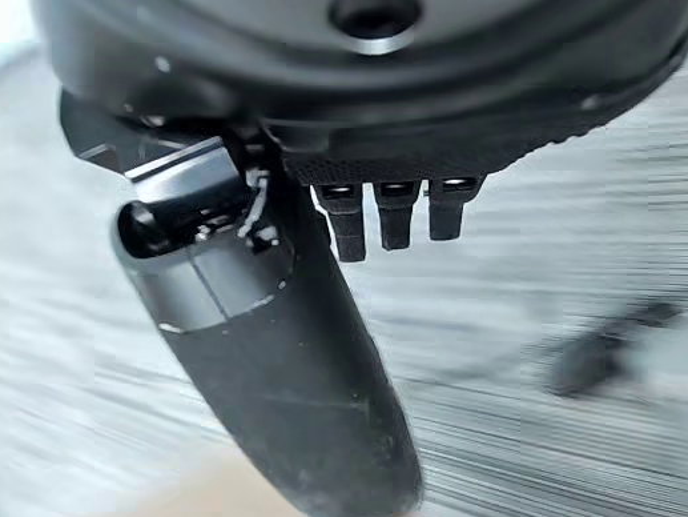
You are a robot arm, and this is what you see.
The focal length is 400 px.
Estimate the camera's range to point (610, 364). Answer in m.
0.462
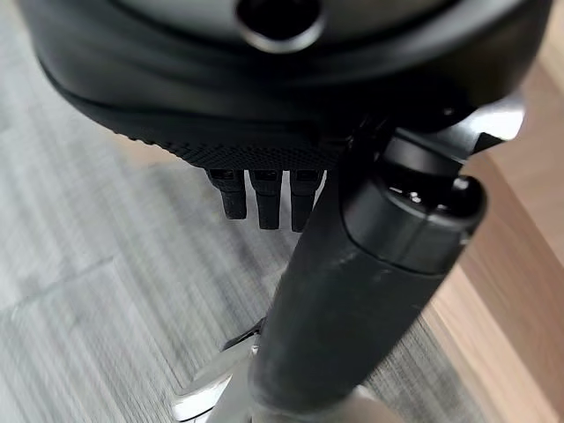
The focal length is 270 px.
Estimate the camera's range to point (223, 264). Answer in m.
0.498
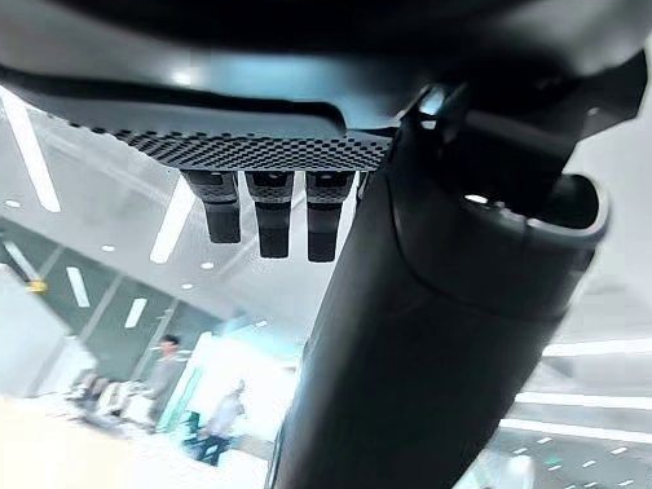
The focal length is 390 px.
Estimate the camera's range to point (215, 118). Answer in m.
0.062
